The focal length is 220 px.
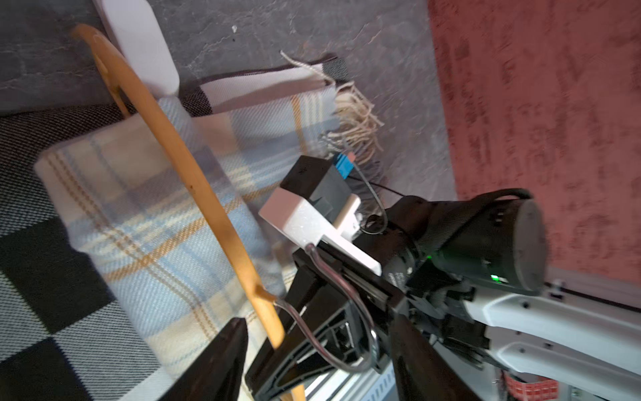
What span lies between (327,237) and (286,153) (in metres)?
0.155

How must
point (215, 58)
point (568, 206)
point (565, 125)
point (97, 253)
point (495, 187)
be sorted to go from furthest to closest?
point (495, 187) > point (568, 206) > point (565, 125) > point (215, 58) > point (97, 253)

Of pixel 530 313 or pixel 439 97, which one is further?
pixel 439 97

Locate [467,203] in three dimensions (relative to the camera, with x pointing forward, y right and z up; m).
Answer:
(0.179, 0.119, -0.003)

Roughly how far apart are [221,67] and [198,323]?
0.240 meters

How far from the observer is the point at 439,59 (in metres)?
0.554

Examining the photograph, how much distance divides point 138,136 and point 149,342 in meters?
0.151

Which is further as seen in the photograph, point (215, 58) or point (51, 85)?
point (215, 58)

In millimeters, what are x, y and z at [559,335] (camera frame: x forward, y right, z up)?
(177, 191, -102)

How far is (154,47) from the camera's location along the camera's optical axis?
194mm

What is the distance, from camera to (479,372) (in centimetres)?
61.1

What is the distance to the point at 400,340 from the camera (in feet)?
0.276

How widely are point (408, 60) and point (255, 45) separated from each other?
32.1cm

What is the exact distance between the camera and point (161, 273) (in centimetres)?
17.1

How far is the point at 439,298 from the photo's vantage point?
8.54 inches

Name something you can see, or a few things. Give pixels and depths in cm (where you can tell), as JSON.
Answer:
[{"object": "hook", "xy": [365, 315], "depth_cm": 14.9}, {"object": "hanger", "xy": [194, 180]}]

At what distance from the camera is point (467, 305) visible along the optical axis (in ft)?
0.677

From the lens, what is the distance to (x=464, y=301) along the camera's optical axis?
0.207 m
